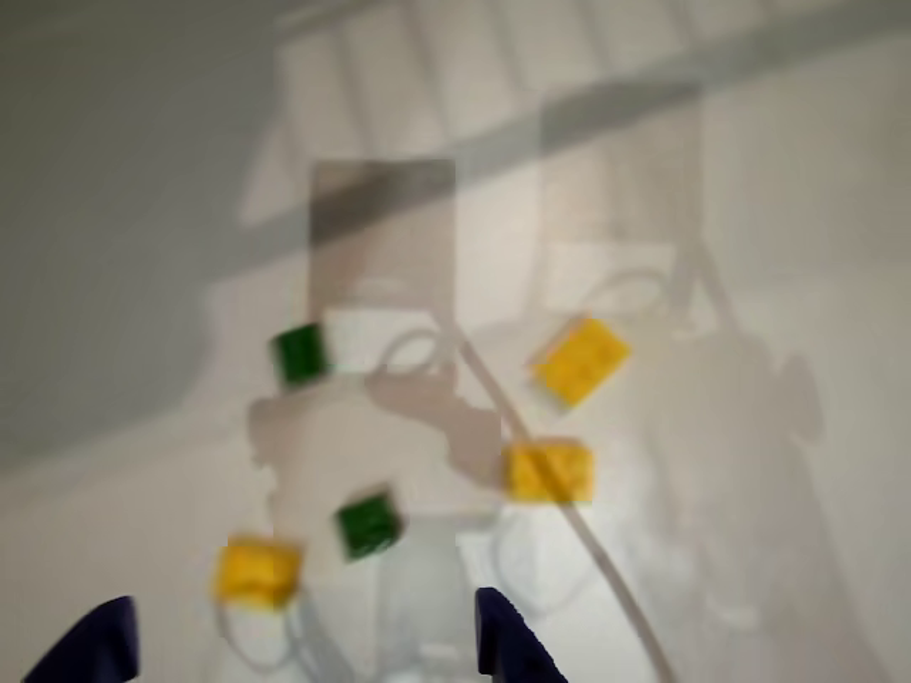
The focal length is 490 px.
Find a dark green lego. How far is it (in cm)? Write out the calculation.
Position in the image: (367, 522)
Edge pixels: (342, 535), (398, 515)
Span in the image = √((398 - 342)² + (535 - 515)²) = 59 px
Actual span ≈ 2.1 cm
Distance = focal length · actual span / span in the image = 490 · 2.1 / 59 = 17.4 cm
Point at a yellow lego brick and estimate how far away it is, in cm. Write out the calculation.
Position in the image: (258, 568)
Edge pixels: (253, 607), (262, 538)
Span in the image = √((262 - 253)² + (607 - 538)²) = 70 px
Actual span ≈ 2.5 cm
Distance = focal length · actual span / span in the image = 490 · 2.5 / 70 = 17.5 cm
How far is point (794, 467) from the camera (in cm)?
14.7
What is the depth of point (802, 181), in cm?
15.3
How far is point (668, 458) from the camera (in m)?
0.153
